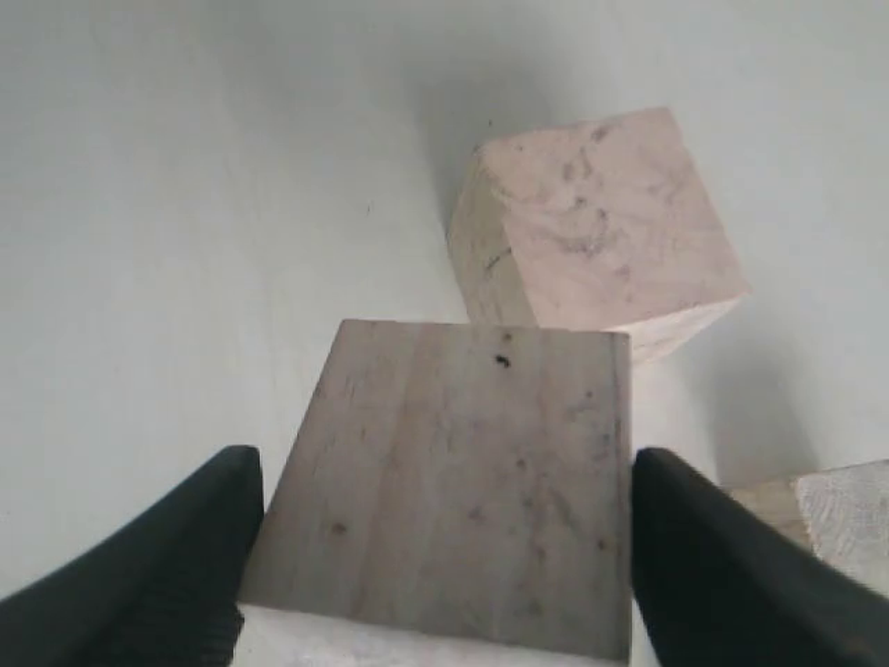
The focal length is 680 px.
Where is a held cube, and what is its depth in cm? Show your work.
Position in the image: (459, 487)
Edge pixels: (294, 448), (630, 500)
Span in pixels = sqrt((630 - 294)**2 + (500 - 448)**2) = 340 px
True span ~ 6.1 cm
Distance from the camera = focal length * true span / span in pixels = 680 * 6.1 / 340 = 12.2 cm
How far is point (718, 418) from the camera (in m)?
0.309
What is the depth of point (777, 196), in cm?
35.3
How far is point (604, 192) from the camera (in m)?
0.247
